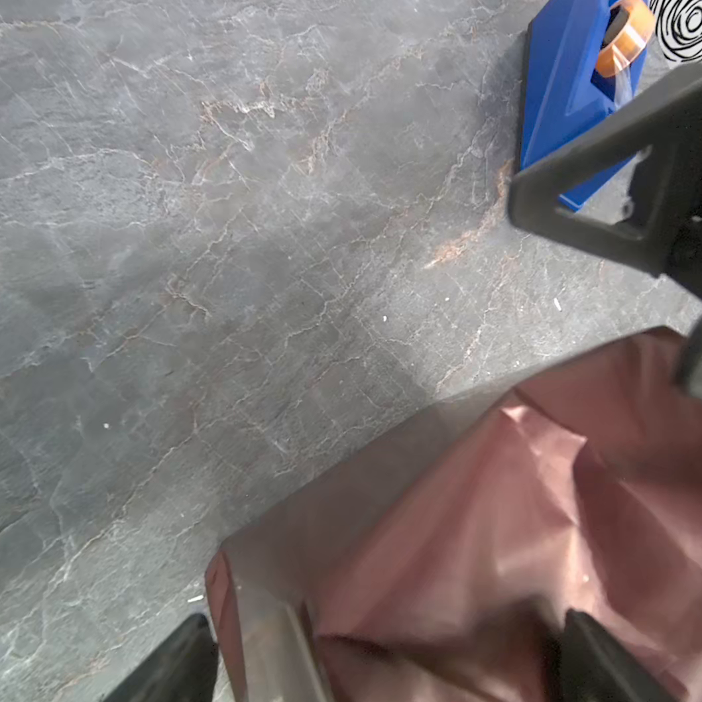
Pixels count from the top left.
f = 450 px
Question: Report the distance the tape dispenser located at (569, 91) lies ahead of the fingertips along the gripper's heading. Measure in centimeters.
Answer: approx. 28.2 centimeters

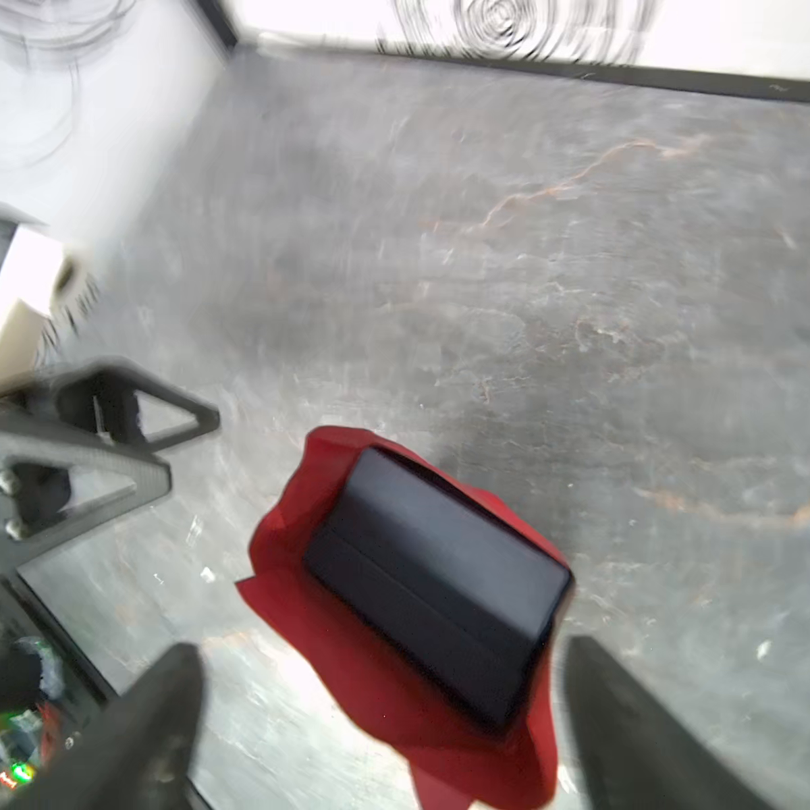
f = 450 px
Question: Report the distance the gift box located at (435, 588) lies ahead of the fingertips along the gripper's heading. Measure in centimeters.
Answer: approx. 10.8 centimeters

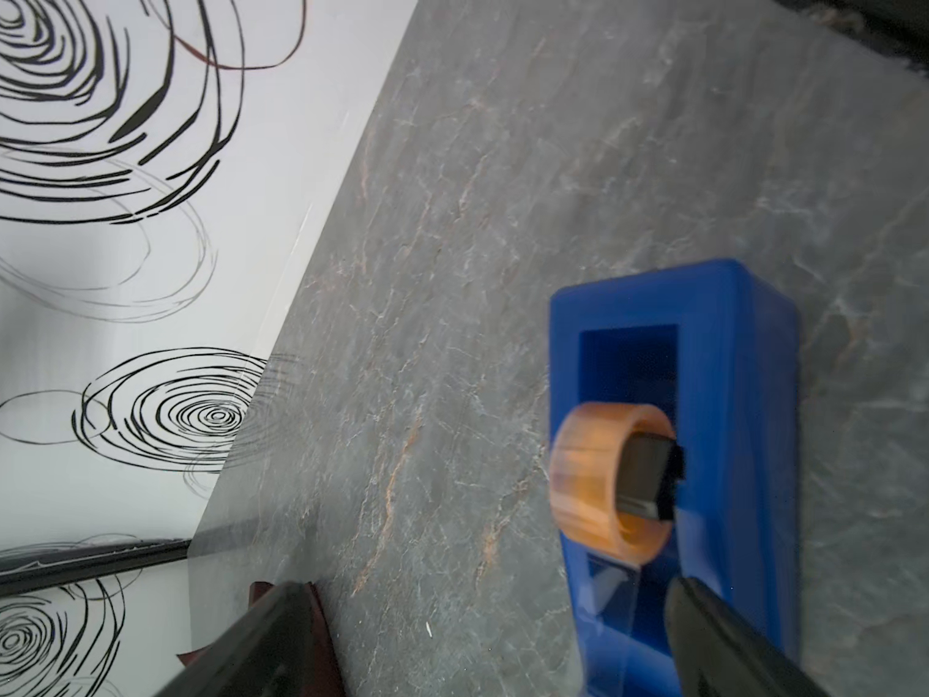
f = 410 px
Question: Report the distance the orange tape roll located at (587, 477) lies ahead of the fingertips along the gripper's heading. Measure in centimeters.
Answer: approx. 2.4 centimeters

